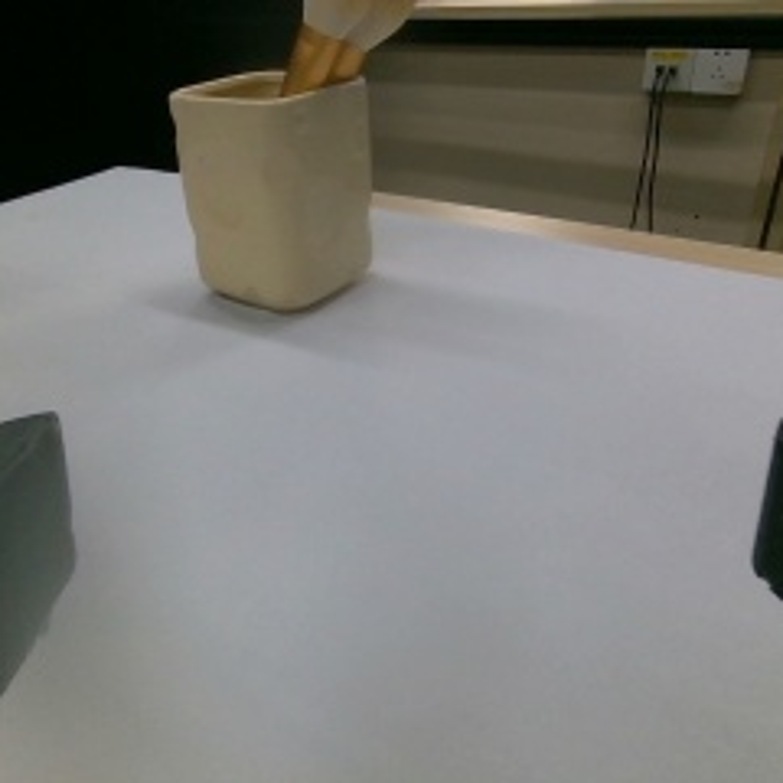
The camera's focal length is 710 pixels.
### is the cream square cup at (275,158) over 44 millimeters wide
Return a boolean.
True

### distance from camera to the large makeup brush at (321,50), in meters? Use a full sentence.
In this image, the depth of the large makeup brush at (321,50) is roughly 0.343 meters.

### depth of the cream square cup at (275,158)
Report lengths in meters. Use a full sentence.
From where the picture was taken, the cream square cup at (275,158) is about 0.330 meters away.

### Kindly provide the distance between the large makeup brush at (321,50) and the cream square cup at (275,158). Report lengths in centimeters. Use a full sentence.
The straight-line distance between the large makeup brush at (321,50) and the cream square cup at (275,158) is 6.2 centimeters.

